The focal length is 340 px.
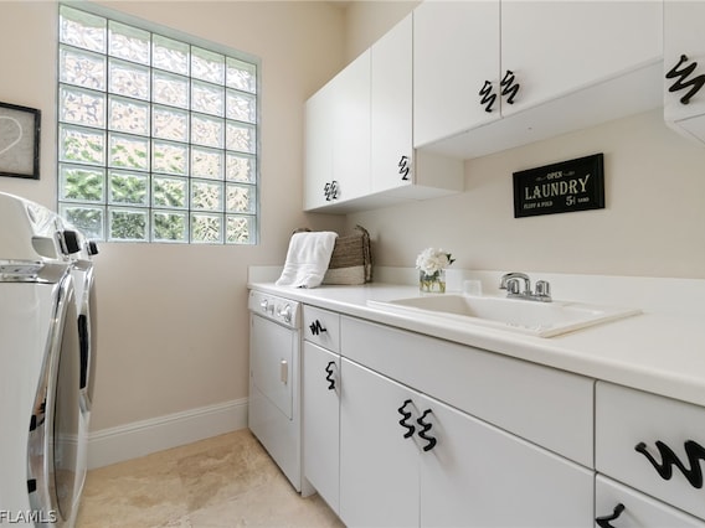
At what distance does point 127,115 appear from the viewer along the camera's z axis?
1916mm

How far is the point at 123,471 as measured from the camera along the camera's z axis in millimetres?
1776

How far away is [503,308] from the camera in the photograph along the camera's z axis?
1.25 m

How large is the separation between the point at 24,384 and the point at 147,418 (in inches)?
57.8

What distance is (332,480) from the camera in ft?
4.35

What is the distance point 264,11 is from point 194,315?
1.99m

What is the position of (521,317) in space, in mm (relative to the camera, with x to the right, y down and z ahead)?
(602, 192, 1182)

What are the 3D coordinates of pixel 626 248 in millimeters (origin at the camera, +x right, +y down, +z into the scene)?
(891, -50, 1071)

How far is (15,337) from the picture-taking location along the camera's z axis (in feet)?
2.27

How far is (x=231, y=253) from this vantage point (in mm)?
2153

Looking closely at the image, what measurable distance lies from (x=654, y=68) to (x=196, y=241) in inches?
84.2

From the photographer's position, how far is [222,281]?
213cm

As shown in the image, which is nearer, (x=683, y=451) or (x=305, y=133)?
(x=683, y=451)

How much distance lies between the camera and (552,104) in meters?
1.01

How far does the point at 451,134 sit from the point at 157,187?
1642 millimetres

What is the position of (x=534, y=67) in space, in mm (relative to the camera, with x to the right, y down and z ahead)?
(546, -588, 998)

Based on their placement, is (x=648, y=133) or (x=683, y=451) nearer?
(x=683, y=451)

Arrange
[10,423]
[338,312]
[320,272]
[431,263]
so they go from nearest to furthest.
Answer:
[10,423] → [338,312] → [431,263] → [320,272]

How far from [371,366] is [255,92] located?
199 centimetres

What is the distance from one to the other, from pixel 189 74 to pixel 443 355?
2189mm

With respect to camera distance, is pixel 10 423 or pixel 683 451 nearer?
pixel 683 451

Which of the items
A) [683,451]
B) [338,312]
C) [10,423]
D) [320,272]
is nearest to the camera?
[683,451]

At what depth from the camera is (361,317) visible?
1.12 metres
